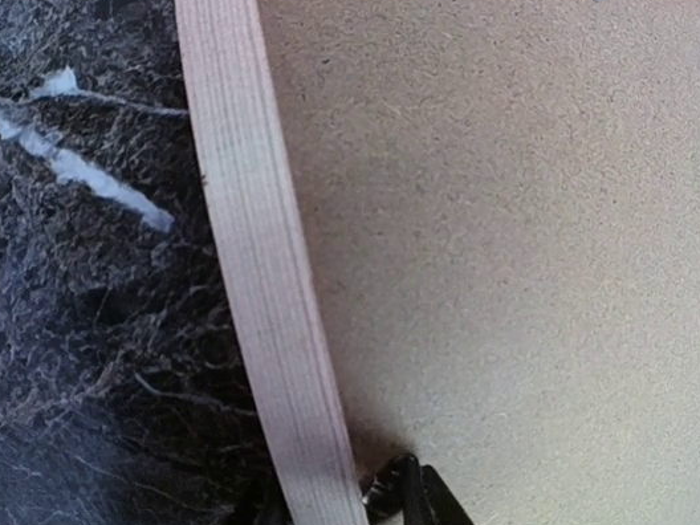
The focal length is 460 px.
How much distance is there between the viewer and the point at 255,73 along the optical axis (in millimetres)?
79

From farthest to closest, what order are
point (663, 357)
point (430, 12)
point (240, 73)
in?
point (663, 357), point (430, 12), point (240, 73)

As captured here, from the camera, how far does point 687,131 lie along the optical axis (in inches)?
4.71

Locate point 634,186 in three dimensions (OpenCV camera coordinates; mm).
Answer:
(85, -22, 116)

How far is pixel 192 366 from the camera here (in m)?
0.09

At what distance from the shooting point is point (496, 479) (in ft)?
0.37

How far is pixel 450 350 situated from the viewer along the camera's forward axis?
10.6cm

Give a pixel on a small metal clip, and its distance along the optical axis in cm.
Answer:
(382,491), 10.3 cm

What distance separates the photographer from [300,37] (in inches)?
3.64

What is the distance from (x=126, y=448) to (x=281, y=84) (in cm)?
9.0

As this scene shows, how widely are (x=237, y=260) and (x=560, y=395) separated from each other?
94 millimetres

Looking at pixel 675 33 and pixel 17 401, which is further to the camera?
pixel 675 33

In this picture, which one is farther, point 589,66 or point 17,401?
point 589,66

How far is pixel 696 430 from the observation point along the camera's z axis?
132 mm

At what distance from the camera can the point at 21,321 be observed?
83mm

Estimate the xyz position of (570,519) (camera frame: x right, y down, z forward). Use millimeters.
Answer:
(73, 84, 121)

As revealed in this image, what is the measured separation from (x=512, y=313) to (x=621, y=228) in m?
0.04

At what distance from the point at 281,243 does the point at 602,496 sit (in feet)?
0.44
